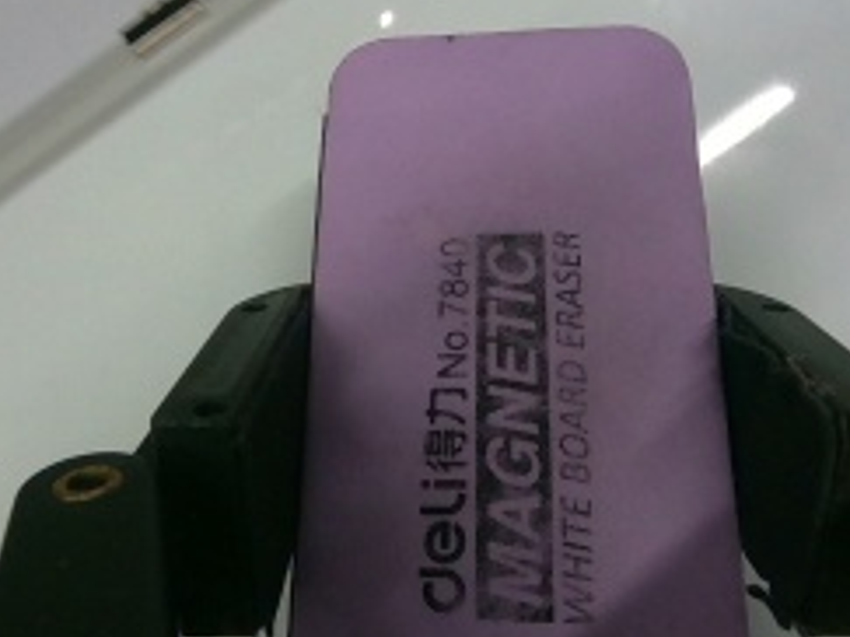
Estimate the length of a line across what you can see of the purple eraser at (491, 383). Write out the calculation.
Physical size ≈ 4.3 cm
Endpoints: (313, 383), (718, 383)
Size in pixels = 718 − 313 = 405 px
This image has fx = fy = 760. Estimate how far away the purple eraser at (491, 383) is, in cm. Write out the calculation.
Distance = focal length × physical size / size in pixels = 760 × 4.3 / 405 = 8.1 cm
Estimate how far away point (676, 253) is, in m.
0.085
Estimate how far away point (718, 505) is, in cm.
7.6
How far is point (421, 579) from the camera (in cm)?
7.5
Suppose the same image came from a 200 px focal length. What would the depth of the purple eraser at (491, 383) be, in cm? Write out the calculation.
Distance = focal length × physical size / size in pixels = 200 × 4.3 / 405 = 2.1 cm
